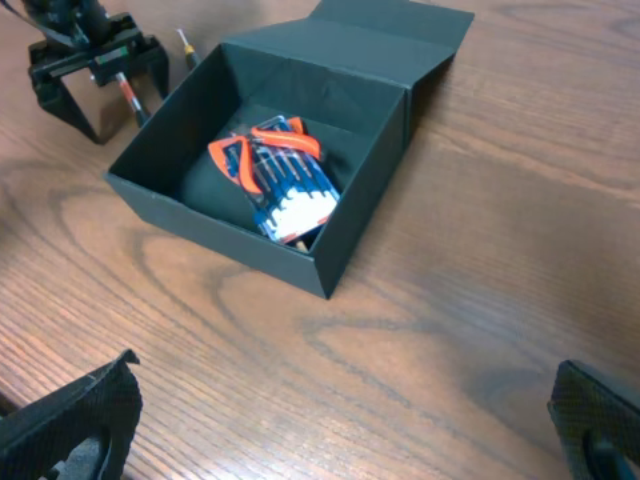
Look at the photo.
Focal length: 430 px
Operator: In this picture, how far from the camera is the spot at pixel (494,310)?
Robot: 34.3 cm
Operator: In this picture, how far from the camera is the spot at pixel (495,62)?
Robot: 48.5 cm
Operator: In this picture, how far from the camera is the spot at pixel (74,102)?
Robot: 44.2 cm
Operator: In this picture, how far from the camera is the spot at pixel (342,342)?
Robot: 34.6 cm
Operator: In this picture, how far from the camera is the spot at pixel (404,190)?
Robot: 41.1 cm
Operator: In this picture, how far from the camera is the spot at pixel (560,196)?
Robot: 38.7 cm
